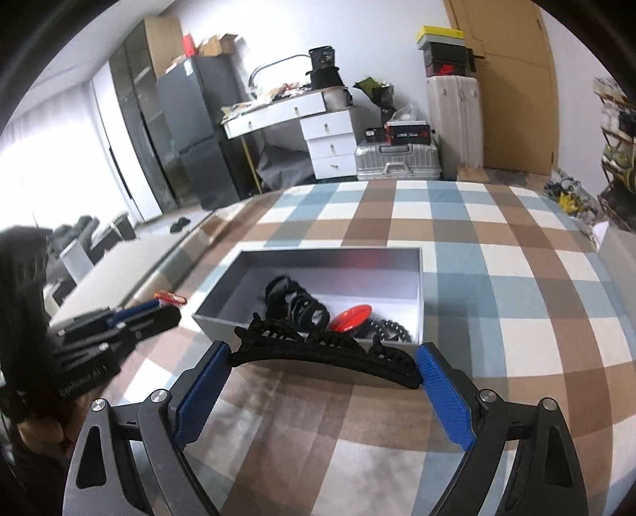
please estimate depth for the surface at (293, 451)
~5.8 in

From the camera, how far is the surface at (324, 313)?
~8.3 in

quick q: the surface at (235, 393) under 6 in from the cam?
no

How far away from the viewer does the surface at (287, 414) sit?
~6.8 in

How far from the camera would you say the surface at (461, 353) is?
~7.0 in

